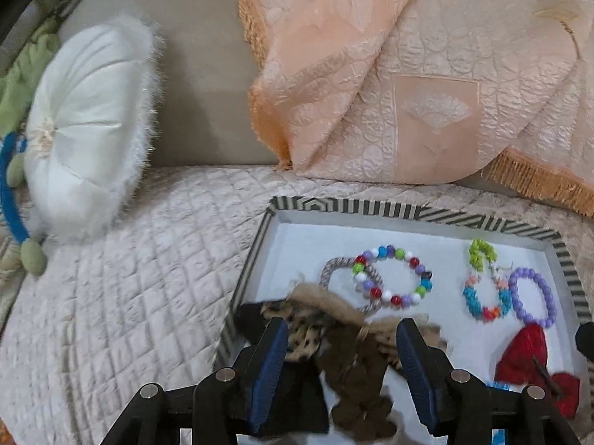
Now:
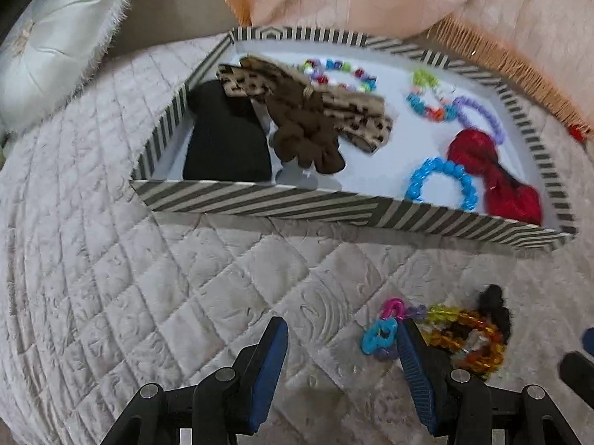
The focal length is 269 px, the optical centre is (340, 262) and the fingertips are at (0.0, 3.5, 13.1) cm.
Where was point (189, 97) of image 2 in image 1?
[235, 321]
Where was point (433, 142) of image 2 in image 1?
[484, 358]
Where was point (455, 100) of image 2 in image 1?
[511, 278]
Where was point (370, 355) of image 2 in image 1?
out of view
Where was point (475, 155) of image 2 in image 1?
[523, 368]
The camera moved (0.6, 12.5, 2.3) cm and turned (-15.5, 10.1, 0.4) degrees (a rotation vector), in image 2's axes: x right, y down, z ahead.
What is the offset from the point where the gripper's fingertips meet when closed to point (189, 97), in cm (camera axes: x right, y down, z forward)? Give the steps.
In image 1: (235, 321)
Lens distortion: too large to triangulate
Depth by eye ≈ 15.5 cm
Right of the camera ≈ -11.7 cm
Down from the camera ≈ -12.9 cm
From the fingertips = (right, down, depth) - fingertips = (-11.7, -12.9, 15.5) - (0.0, 3.5, 13.1) = (-11.7, -16.4, 2.4) cm
If I closed now, would that point be between the fingertips? no
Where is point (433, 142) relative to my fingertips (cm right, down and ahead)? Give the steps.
In image 1: (484, 358)
Lens distortion: too large to triangulate
Depth by eye ≈ 20.5 cm
Right of the camera ≈ 8.0 cm
Down from the camera ≈ -10.3 cm
From the fingertips = (right, down, depth) - fingertips = (8.0, -10.3, 20.5) - (0.0, 3.5, 13.1) = (8.0, -13.8, 7.4) cm
If I closed now, would that point be between the fingertips? no
